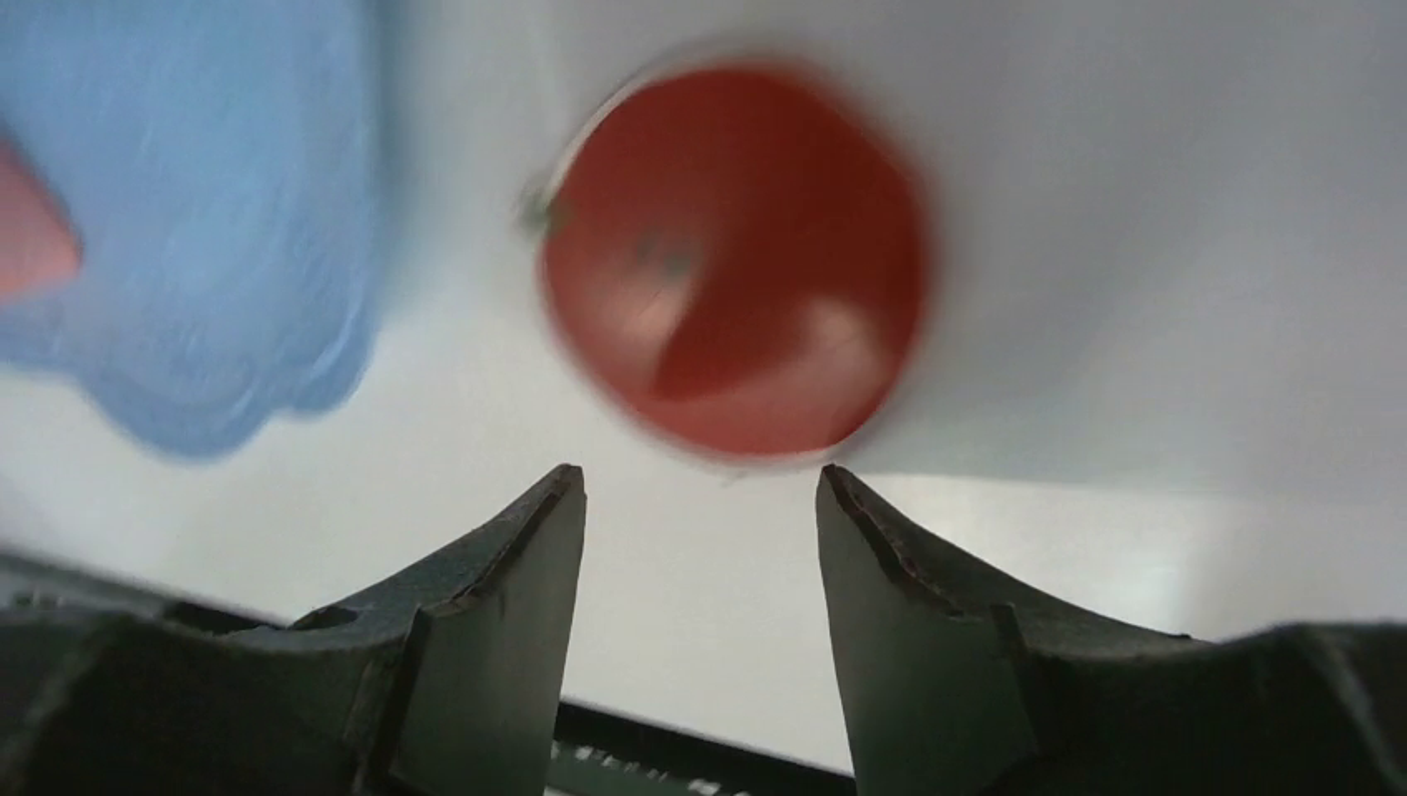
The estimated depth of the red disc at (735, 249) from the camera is 12.6 centimeters.
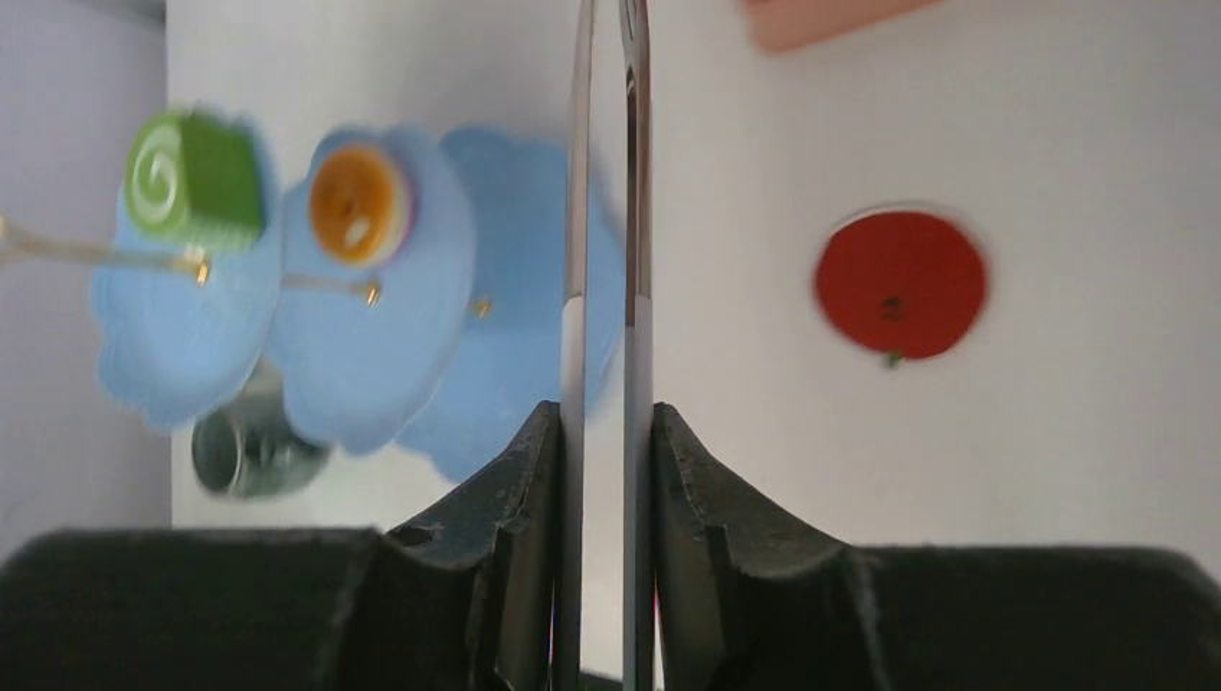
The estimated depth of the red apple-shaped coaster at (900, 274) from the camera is 32.2 centimeters.
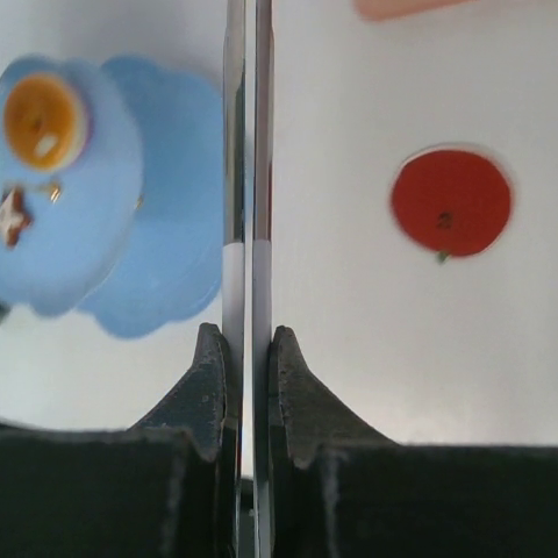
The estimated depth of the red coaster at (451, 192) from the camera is 36.5 centimeters.
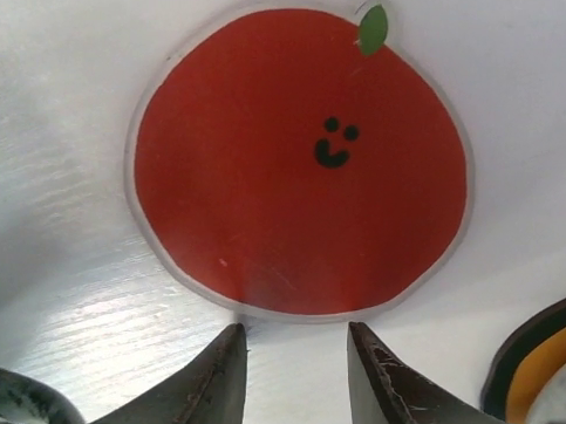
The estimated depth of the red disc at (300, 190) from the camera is 12.6 centimeters.
